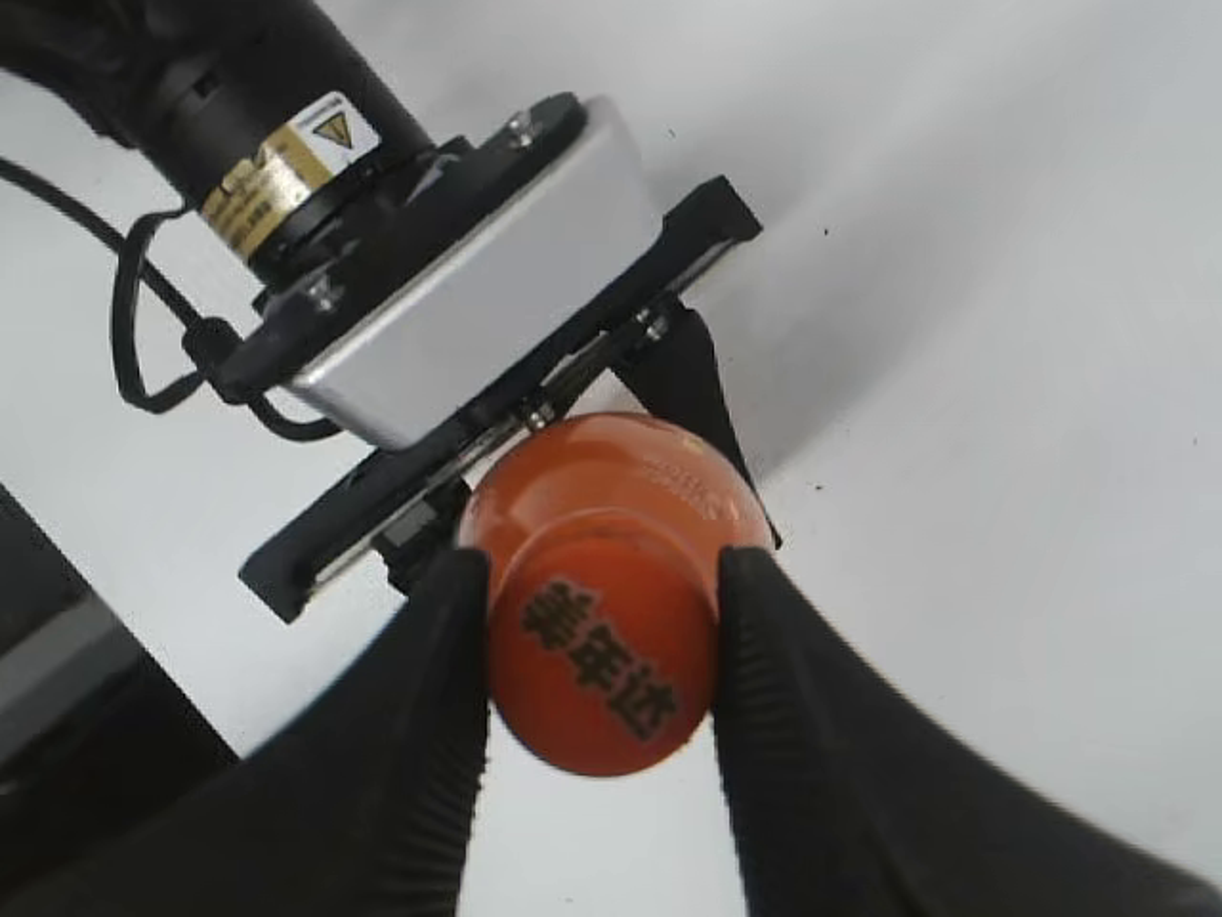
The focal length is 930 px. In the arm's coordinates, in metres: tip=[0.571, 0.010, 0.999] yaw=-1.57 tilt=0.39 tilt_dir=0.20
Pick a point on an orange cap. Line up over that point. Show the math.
Orange cap: at (596, 644)
Going straight down, the gripper lands at: (606, 621)
Gap right in the image: about -0.001 m
Gap up in the image: about 0.001 m
Image right, in the arm's axes = (cos(yaw), sin(yaw)) = (cos(-1.57), sin(-1.57)) = (0.001, -1.000)
Image up, in the arm's axes = (-sin(yaw), cos(yaw)) = (1.000, 0.001)
Move = gap right * image right + gap up * image up = -0.001 * (0.001, -1.000) + 0.001 * (1.000, 0.001) = (0.001, 0.001) m
Goal = tip + move = (0.571, 0.010) + (0.001, 0.001) = (0.572, 0.011) m
Length of the move = sqrt(0.001^2 + 0.001^2) = 0.001 m
Lined up before moving (within 0.02 m)? 0.001 < 0.02, so yes
